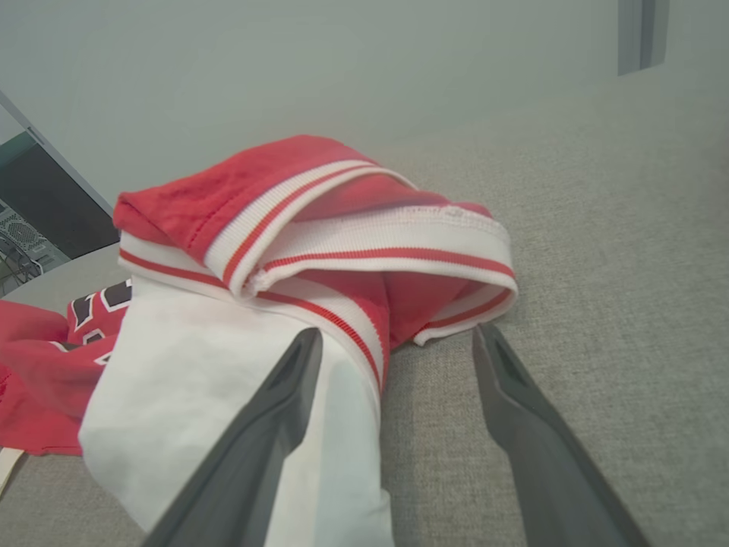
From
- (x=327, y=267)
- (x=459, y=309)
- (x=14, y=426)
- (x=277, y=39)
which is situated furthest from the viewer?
(x=277, y=39)

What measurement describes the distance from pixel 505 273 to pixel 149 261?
129 mm

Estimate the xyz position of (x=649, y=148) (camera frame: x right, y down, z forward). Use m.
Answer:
(0.152, -0.067, 0.187)

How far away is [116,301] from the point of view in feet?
0.625

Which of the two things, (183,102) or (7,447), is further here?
(183,102)

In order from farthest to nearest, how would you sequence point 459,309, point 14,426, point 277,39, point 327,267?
point 277,39
point 14,426
point 459,309
point 327,267

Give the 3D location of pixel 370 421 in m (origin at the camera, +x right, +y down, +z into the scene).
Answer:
(0.002, 0.044, 0.113)

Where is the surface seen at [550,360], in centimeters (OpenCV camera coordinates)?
(6.4, 3.0, 12.5)

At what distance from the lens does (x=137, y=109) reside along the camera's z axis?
2.073 feet

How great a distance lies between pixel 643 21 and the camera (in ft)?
1.503

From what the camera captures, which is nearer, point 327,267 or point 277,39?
point 327,267

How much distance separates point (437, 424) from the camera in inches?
4.97

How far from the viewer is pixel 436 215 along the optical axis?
4.72 inches

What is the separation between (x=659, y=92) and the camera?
0.748 ft

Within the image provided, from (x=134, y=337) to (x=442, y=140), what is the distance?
257 mm

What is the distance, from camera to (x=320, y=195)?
0.122 metres

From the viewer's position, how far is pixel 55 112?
25.79 inches

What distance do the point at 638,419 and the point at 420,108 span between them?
1.819ft

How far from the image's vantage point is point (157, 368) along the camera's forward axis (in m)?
0.130

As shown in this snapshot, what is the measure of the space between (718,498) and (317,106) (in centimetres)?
61.9

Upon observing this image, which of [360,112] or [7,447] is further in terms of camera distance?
[360,112]

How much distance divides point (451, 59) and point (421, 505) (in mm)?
562

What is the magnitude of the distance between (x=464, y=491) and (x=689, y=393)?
7.3 cm
